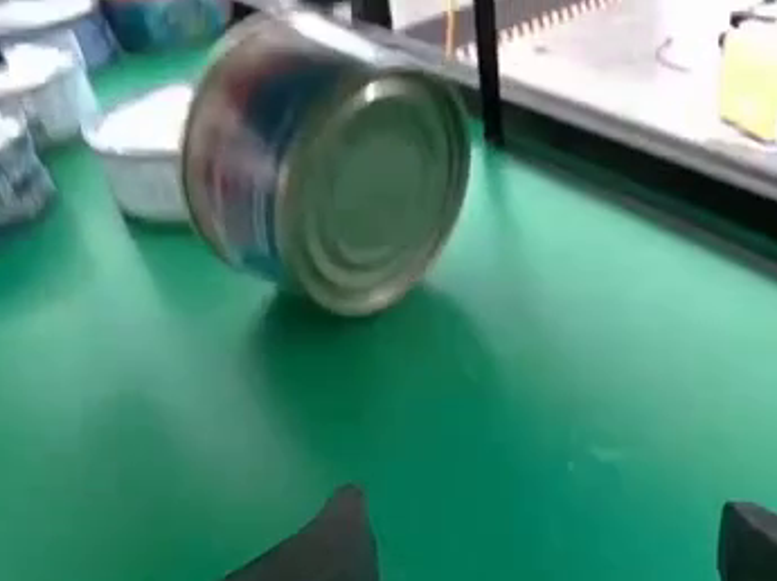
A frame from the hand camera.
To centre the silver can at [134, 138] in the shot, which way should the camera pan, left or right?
Left

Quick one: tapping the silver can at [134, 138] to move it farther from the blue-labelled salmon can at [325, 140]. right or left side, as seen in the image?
Right

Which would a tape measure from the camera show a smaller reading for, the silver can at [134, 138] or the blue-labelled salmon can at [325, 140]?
The blue-labelled salmon can

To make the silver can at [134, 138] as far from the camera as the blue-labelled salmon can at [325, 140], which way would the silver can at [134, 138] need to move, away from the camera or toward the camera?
Toward the camera

